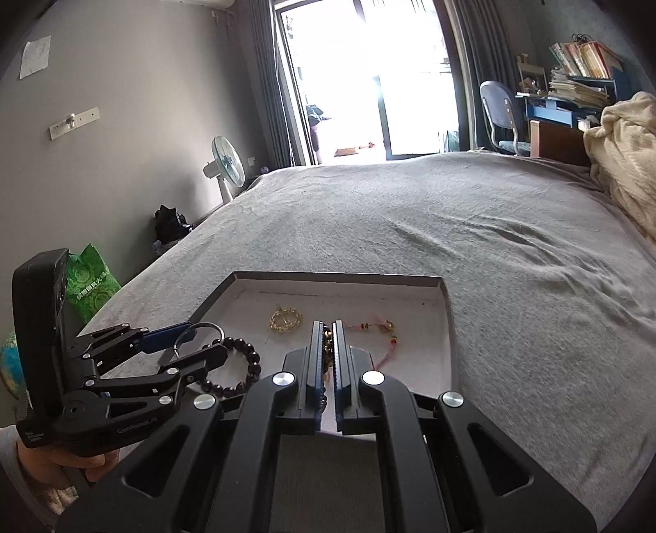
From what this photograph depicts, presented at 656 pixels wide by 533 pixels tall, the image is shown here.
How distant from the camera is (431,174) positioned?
0.70m

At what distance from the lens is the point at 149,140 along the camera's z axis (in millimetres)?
1182

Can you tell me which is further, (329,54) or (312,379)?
(329,54)

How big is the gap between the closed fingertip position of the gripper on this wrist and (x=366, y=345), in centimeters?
14.1

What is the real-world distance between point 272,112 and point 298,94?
0.40m

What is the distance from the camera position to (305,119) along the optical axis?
94.01 inches

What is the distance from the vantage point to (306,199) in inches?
26.89

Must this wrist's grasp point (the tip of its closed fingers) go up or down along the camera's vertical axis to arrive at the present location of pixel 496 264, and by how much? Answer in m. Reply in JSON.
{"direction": "up", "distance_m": 0.043}

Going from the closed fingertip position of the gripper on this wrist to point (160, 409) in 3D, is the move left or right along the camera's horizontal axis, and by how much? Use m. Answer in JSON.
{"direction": "left", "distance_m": 0.087}

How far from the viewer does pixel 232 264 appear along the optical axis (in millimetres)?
453

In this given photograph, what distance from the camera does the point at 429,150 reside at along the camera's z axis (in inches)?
87.79

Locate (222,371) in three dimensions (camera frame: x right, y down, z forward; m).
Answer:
(-0.114, 0.115, 0.250)

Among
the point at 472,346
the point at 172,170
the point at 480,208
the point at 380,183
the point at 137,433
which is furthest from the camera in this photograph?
the point at 172,170

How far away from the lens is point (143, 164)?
1.19 metres

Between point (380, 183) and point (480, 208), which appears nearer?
point (480, 208)

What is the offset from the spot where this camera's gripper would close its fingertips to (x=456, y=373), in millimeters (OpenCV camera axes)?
(106, 49, 44)

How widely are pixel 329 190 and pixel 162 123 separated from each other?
1.45 metres

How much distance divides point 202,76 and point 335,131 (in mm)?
1645

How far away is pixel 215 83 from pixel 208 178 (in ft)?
2.95

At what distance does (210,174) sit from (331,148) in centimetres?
165.2

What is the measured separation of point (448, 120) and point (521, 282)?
95.27 inches

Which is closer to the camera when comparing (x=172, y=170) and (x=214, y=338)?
(x=214, y=338)

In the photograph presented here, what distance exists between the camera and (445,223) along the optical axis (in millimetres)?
441

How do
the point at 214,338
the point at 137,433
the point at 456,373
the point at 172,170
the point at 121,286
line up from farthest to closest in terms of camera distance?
1. the point at 172,170
2. the point at 121,286
3. the point at 214,338
4. the point at 456,373
5. the point at 137,433

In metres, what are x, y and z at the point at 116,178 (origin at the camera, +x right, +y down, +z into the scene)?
(-1.223, -0.532, 1.030)

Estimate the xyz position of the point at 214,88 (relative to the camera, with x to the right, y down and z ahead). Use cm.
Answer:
(-94.2, -153.7, 159.6)

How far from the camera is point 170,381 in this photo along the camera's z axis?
0.12m
